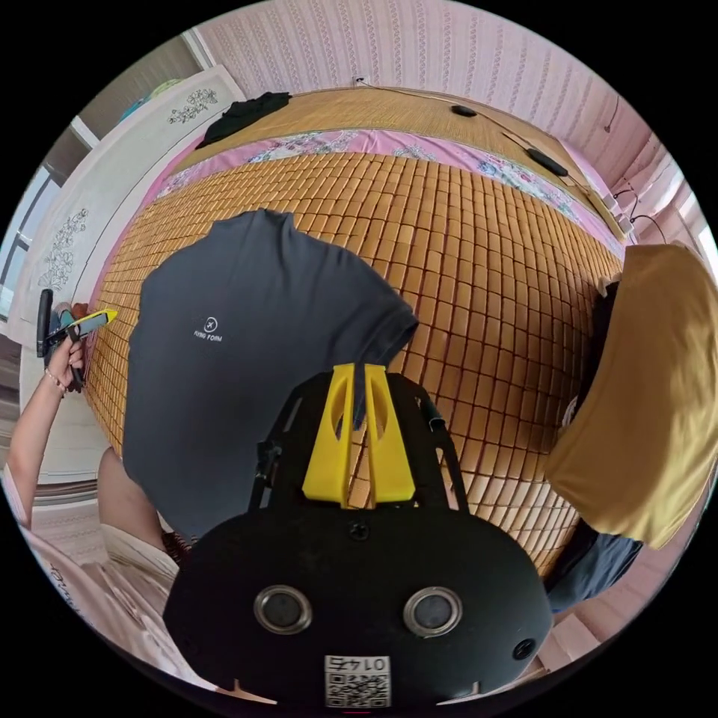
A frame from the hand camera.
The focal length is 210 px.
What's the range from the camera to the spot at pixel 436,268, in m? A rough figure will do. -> 0.25 m
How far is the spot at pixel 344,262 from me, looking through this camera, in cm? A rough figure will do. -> 26 cm
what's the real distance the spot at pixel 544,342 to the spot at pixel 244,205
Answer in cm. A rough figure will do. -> 58 cm
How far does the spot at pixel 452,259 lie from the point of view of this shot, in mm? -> 250 mm
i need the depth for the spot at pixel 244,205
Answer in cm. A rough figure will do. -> 32 cm
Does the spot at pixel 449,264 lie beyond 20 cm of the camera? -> yep
